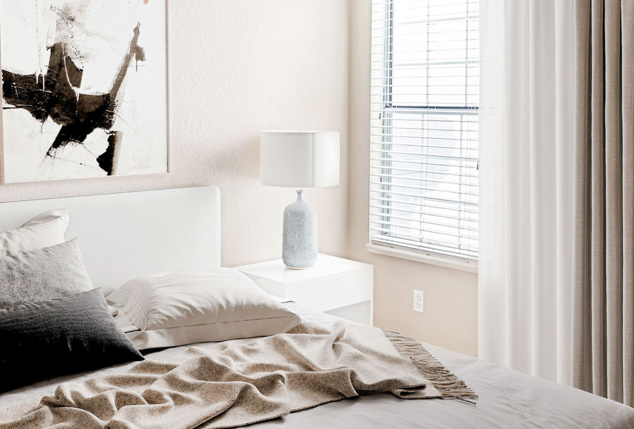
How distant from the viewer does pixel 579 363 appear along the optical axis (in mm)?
3116

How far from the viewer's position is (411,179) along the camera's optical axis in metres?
4.03

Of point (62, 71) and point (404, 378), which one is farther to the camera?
point (62, 71)

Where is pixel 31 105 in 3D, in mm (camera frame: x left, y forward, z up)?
(1179, 3032, 454)

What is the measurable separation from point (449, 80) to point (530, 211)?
2.83 feet

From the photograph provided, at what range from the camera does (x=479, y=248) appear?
3576mm

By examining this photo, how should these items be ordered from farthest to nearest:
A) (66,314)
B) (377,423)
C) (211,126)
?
(211,126) → (66,314) → (377,423)

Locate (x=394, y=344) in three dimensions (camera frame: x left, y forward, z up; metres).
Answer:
(-0.27, 2.48, -0.45)

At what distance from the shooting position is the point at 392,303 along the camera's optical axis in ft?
13.8

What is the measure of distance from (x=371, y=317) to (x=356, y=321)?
0.27ft

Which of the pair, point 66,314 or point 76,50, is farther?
point 76,50

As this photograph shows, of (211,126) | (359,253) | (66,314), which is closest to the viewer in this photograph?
(66,314)

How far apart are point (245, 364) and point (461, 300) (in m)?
1.87

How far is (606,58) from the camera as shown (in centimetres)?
293

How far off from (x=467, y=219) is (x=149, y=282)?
1718 mm

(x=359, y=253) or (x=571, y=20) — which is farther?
(x=359, y=253)

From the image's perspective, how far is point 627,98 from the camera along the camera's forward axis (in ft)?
9.41

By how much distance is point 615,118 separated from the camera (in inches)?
115

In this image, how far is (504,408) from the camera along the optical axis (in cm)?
201

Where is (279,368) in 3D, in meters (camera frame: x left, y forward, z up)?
(0.11, 2.24, -0.47)

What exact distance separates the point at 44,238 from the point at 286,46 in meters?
1.74

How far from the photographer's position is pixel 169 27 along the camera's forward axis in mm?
3435

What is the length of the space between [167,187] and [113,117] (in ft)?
1.43
